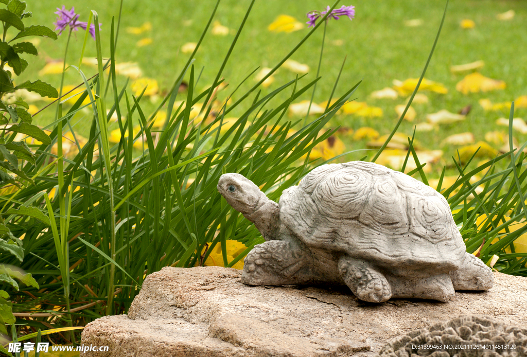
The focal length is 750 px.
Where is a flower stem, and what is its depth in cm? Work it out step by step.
Position in the image: (317, 74)
Opposite edges: (304, 126), (327, 19)
Size in the image = √((327 - 304)² + (126 - 19)²) = 109 px
Physical size ≈ 13.8 cm
Distance = focal length · physical size / size in the image = 750 · 13.8 / 109 = 95.0 cm
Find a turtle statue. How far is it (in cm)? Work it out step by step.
Position in the image: (356, 235)
Opposite edges: (219, 191), (491, 270)
Size in the image = √((491 - 219)² + (270 - 191)²) = 283 px
Physical size ≈ 29.4 cm
Distance = focal length · physical size / size in the image = 750 · 29.4 / 283 = 77.9 cm
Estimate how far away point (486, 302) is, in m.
0.806
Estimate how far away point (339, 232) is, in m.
0.770
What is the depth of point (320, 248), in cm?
77.7
